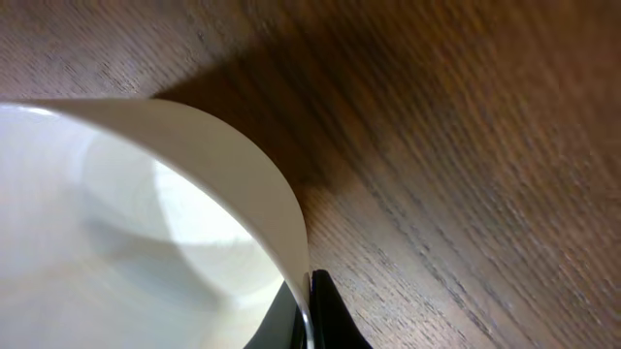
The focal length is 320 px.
Q: Distance of the surface at (x=566, y=304) from the lens? Tell me briefly.
A: It's about 4.2 inches away.
Q: What distance separates the surface at (x=217, y=287) from the camera? Tell me briefly.
A: 5.5 inches or so.
Q: Can you tell how far the surface at (x=21, y=29) is from the camera? Tell me briefly.
A: I'd estimate 4.5 inches.
Q: I'm trying to figure out if the surface at (x=89, y=297) or the surface at (x=513, y=182) is closer to the camera. Which? Tell me briefly.
A: It looks like the surface at (x=513, y=182) is nearer.
Q: How far off is the surface at (x=17, y=31) from whoever took this picture? Tell me briefly.
A: About 4.5 inches.
Q: the depth at the surface at (x=448, y=331)? Tell me briefly.
A: The depth is 4.9 inches.
Q: How long would a straight line from the surface at (x=21, y=29) to the surface at (x=513, y=182) be? Tell me briefly.
A: Around 6.9 inches.
Q: What's the as-the-crow-flies distance from the surface at (x=217, y=287) to the surface at (x=17, y=31)? Tell me briefly.
A: About 4.9 inches.
